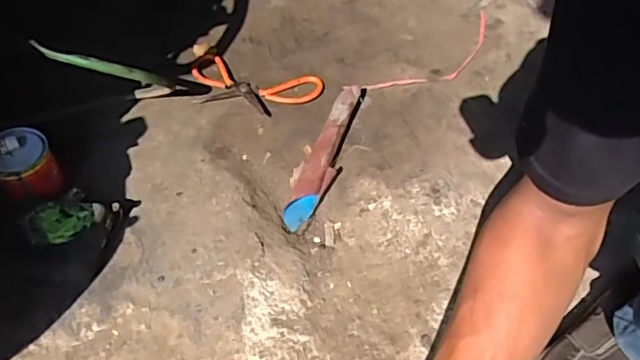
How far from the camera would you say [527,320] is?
40.8 centimetres

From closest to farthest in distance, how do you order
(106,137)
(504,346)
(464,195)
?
(504,346) < (464,195) < (106,137)

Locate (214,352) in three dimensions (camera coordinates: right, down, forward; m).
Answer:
(-0.113, 0.184, 0.585)

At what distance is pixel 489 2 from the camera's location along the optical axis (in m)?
0.963

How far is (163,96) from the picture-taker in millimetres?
814

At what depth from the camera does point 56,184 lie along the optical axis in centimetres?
67.9

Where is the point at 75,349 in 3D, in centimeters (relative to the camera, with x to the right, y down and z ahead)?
(-26.7, 18.4, 59.5)

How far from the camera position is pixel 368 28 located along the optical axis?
0.955 m

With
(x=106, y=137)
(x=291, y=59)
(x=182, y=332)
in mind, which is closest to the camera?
(x=182, y=332)

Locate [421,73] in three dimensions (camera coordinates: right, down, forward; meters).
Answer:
(0.161, -0.169, 0.864)

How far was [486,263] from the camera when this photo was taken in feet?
1.380

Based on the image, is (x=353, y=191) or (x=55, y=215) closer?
(x=55, y=215)

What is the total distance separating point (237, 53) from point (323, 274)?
423 millimetres

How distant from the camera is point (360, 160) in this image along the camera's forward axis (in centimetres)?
75.4

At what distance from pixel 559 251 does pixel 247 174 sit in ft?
1.421

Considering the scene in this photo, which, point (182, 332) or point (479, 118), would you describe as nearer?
point (182, 332)

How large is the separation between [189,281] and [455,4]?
677 mm

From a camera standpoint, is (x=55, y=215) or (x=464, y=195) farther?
(x=464, y=195)

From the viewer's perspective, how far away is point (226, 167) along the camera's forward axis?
0.741 m

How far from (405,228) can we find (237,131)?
278 millimetres

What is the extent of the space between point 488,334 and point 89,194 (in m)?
0.525

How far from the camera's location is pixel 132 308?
0.611 meters

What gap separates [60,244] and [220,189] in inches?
7.75
